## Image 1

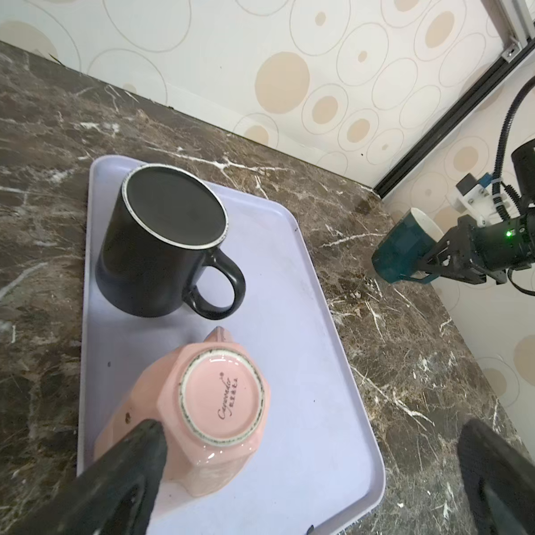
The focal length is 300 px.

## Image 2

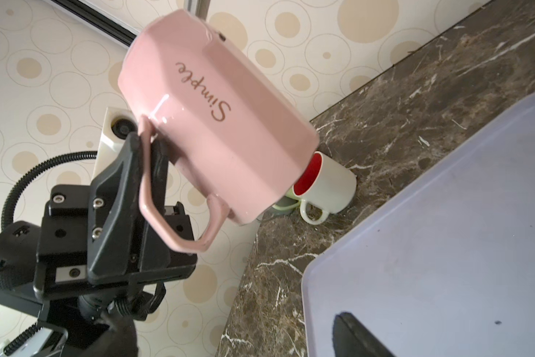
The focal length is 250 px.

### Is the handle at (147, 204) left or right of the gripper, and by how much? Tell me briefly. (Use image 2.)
About 45 mm left, I think.

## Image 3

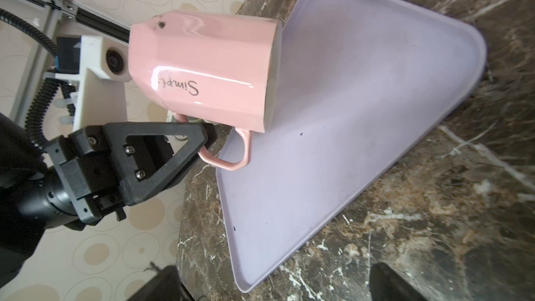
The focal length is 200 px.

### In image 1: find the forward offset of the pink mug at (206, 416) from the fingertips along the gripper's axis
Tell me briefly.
Looks like 41 mm.

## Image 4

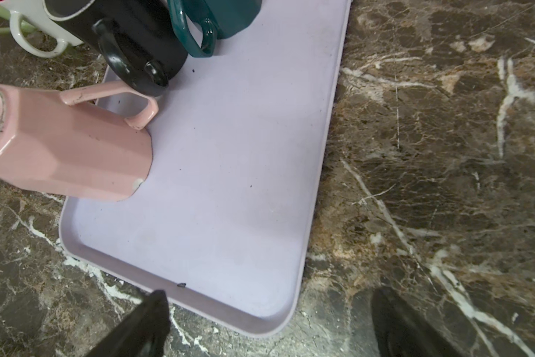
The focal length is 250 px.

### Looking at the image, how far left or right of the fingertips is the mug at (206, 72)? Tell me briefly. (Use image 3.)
Looks like 48 mm left.

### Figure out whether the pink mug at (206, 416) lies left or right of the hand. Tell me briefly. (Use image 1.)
The answer is left.

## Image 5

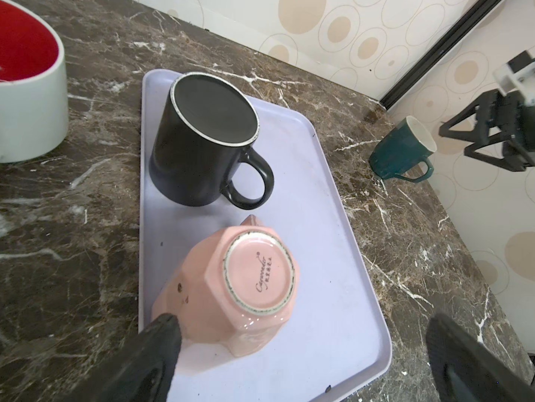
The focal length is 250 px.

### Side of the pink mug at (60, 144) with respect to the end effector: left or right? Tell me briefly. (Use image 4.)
My answer: left.

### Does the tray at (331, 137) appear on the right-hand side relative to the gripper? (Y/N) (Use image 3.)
Y

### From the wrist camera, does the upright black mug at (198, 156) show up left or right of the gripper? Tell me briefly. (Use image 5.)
Pretty sure it's left.

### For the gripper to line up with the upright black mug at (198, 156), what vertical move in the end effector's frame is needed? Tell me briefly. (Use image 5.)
You need 15 mm up.

